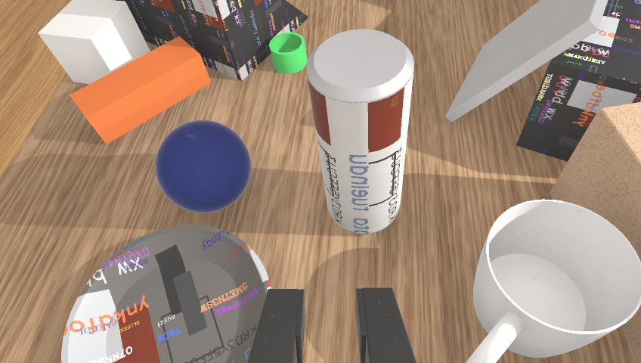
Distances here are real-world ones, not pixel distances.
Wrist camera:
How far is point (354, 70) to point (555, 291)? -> about 18 cm
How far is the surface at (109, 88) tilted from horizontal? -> about 0°
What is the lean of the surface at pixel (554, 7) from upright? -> about 33°
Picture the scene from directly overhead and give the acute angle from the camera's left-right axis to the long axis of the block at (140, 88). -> about 40°
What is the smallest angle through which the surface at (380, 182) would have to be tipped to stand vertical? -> about 0°
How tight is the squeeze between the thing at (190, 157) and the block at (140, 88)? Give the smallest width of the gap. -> about 8 cm
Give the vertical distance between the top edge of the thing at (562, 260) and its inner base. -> about 6 cm
